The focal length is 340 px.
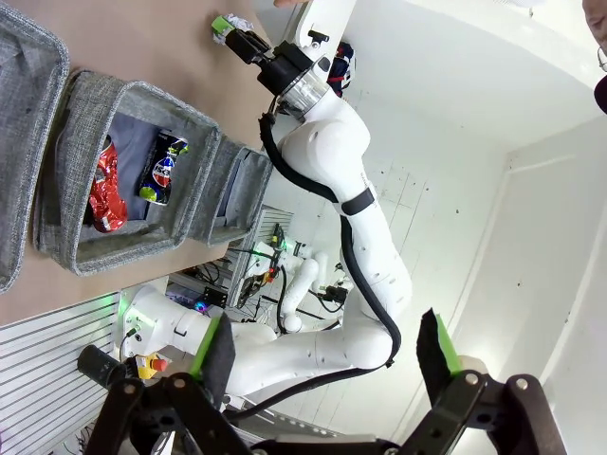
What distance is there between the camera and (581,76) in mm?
1420

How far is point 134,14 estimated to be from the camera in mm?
335

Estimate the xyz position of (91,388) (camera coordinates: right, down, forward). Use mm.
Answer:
(-570, 414, 723)

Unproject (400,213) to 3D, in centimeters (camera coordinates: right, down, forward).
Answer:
(101.5, -19.9, 361.5)

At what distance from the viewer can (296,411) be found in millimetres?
3886

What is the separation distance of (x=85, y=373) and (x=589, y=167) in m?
2.86

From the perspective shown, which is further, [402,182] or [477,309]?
[402,182]

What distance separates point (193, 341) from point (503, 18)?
7.063 feet

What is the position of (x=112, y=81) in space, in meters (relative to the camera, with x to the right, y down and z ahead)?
(-0.195, -0.152, 0.286)

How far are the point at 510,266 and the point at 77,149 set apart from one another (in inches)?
127.23

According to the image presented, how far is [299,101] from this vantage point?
54.9 centimetres

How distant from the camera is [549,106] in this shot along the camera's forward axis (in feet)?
6.50

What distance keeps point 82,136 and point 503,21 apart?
210.9 centimetres

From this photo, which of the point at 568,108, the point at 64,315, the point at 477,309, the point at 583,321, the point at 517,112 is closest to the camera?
the point at 64,315

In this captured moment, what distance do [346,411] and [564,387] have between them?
2866 millimetres

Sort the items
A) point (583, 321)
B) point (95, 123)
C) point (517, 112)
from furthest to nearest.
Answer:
point (517, 112), point (583, 321), point (95, 123)

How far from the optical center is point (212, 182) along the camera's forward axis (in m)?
0.65

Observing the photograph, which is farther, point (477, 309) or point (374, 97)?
point (374, 97)

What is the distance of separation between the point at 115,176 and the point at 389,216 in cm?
343.9

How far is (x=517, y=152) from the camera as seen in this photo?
315.8 cm

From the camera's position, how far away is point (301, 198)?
374.5 centimetres

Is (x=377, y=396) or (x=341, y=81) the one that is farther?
(x=377, y=396)

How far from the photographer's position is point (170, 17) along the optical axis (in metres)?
0.40
